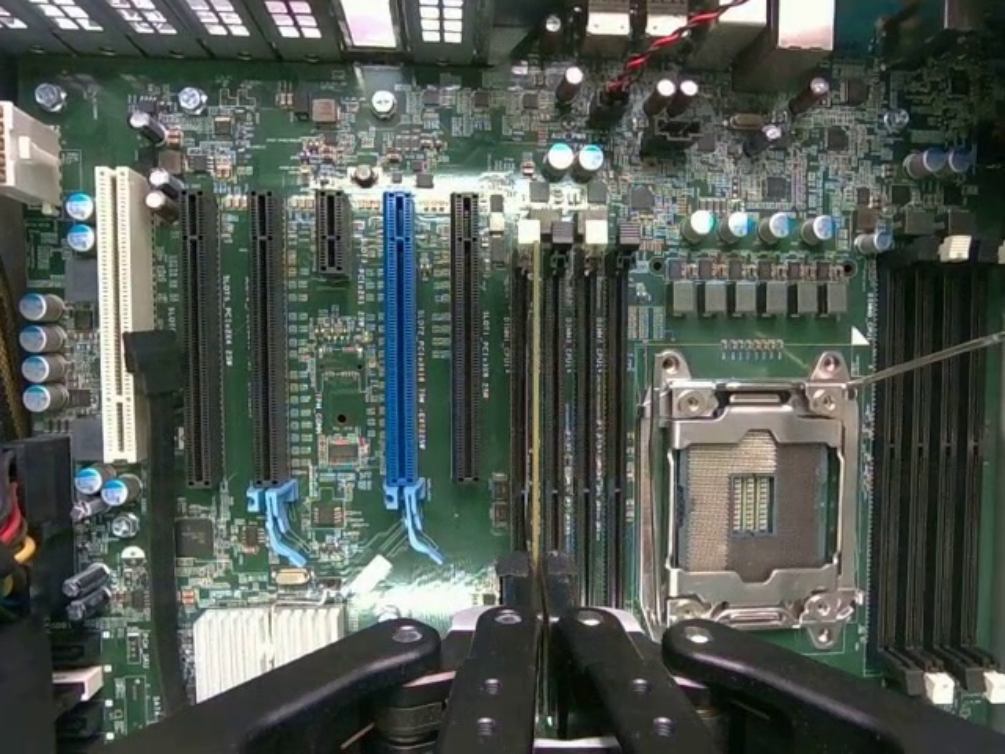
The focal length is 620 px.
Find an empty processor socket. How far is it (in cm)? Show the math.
Position in the image: (756, 494)
Opposite edges: (643, 498), (848, 500)
Span in the image = √((848 - 643)² + (500 - 498)²) = 205 px
Physical span ≈ 7.1 cm
Distance from the camera = focal length · physical span / span in the image = 620 · 7.1 / 205 = 21.5 cm
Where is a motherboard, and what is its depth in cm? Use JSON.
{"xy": [344, 344], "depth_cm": 19.7}
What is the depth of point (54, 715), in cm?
17.3
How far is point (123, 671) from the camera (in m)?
0.20
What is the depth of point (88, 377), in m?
0.19
